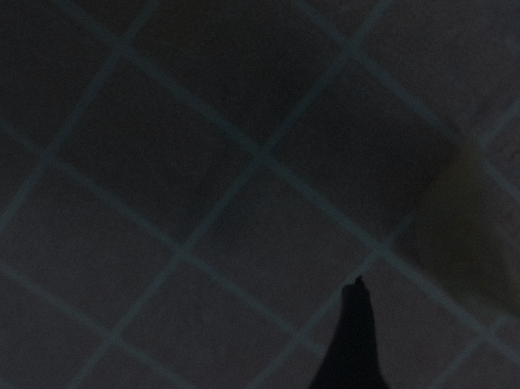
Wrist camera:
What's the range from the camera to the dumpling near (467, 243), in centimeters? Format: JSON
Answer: {"answer_cm": 15.2}
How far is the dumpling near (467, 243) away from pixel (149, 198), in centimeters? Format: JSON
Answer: {"answer_cm": 10.1}
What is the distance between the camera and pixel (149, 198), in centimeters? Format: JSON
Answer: {"answer_cm": 15.6}
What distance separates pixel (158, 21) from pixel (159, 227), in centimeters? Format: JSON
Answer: {"answer_cm": 6.2}
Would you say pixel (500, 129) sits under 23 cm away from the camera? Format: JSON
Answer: {"answer": true}
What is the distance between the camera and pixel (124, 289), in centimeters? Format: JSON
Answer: {"answer_cm": 16.6}
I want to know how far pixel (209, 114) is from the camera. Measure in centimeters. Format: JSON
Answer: {"answer_cm": 14.8}
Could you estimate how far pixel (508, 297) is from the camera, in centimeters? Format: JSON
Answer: {"answer_cm": 15.7}
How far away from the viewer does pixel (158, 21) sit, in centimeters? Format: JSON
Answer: {"answer_cm": 14.1}
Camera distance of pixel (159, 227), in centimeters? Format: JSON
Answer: {"answer_cm": 15.9}
